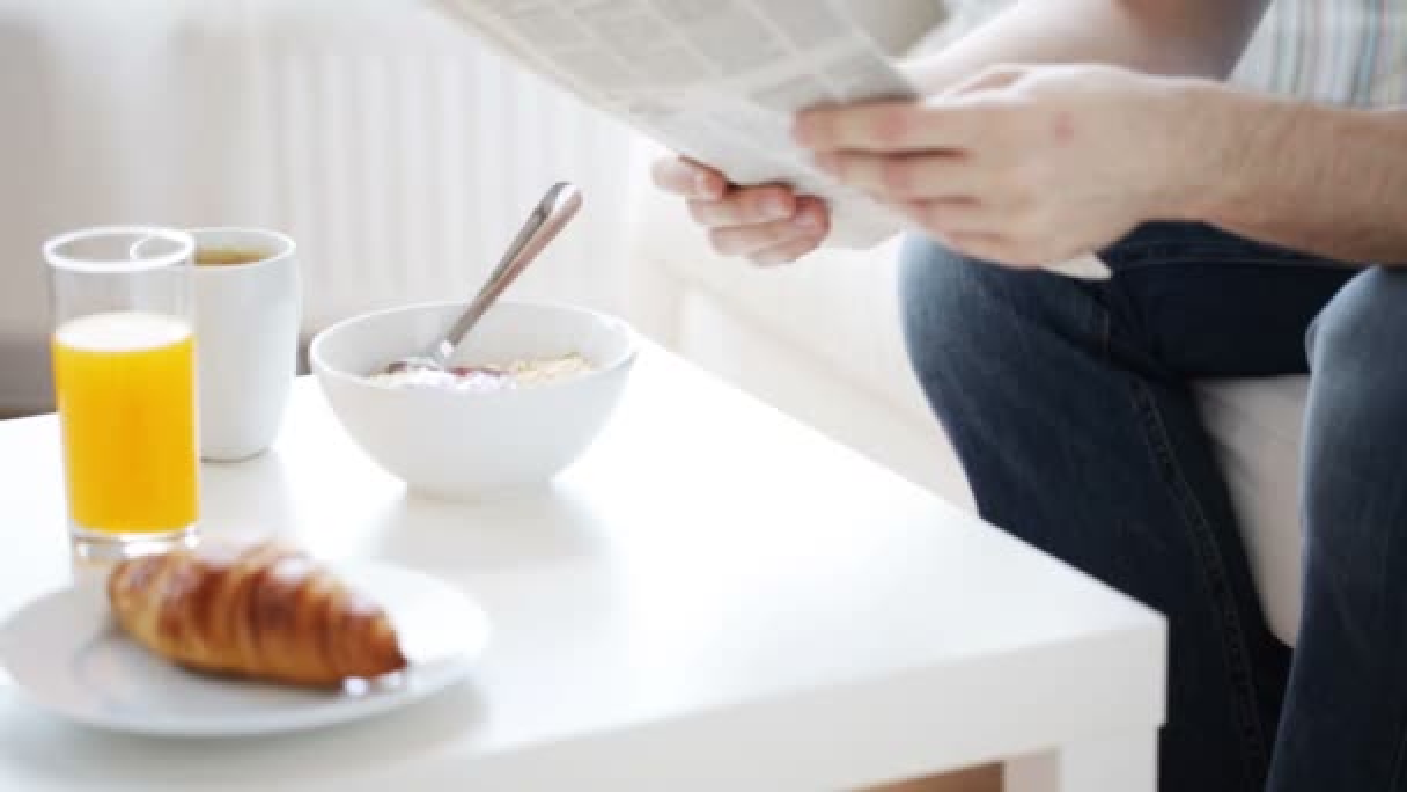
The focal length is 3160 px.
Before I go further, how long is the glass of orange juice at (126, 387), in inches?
5.6
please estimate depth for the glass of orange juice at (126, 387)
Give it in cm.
136.0
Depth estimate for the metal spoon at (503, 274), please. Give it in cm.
156.1
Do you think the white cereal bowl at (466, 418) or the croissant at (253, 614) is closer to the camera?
croissant
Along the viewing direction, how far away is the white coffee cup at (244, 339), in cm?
152.0
